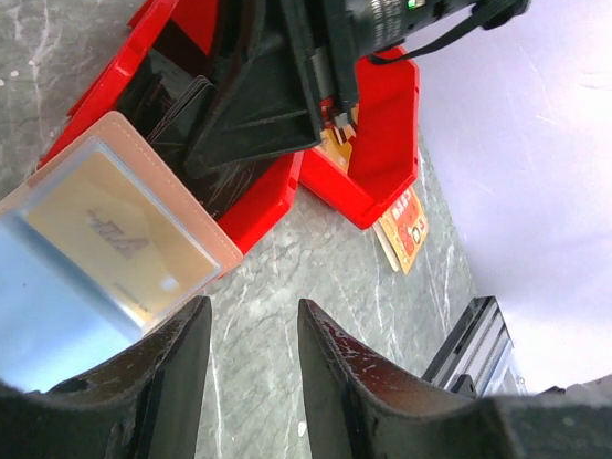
The estimated length of the gold card @ (99, 219) is 8.5 centimetres.
